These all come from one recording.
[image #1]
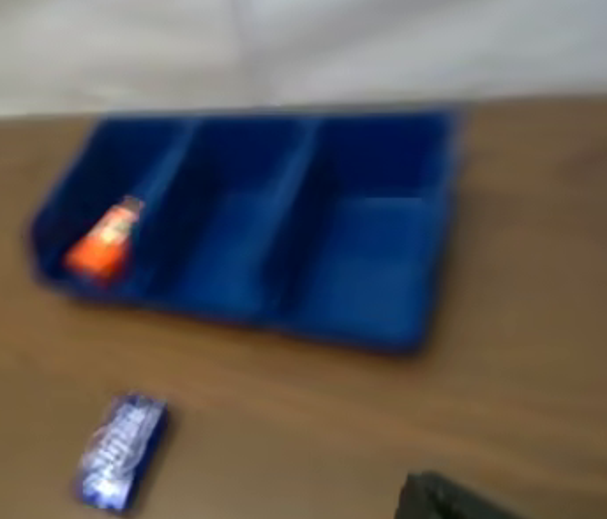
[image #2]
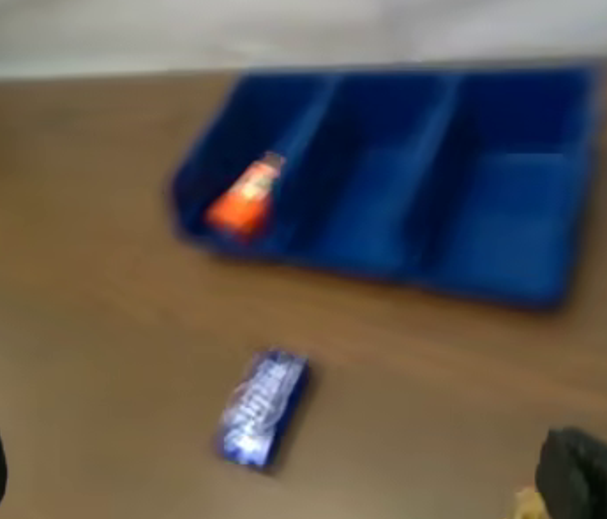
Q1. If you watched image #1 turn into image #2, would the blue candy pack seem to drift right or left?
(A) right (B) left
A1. A

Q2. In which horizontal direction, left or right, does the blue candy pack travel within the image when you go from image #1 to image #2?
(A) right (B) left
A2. A

